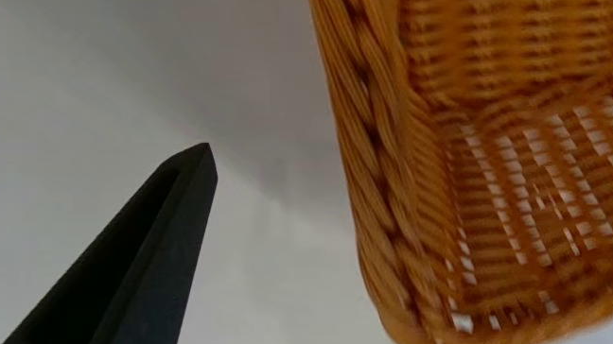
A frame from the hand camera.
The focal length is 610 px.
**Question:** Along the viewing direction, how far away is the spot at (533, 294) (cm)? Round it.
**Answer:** 17 centimeters

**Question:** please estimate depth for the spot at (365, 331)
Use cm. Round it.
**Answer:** 27 centimeters

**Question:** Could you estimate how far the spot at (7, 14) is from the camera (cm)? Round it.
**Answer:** 18 centimeters

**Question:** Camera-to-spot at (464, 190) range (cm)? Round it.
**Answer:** 20 centimeters

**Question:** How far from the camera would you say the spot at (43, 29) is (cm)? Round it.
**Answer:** 18 centimeters

